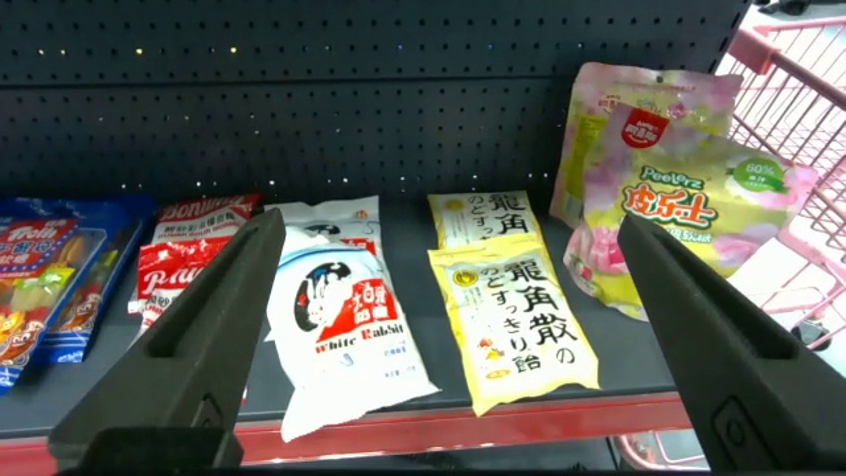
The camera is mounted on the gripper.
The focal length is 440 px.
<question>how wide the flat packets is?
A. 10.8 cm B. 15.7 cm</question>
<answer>A</answer>
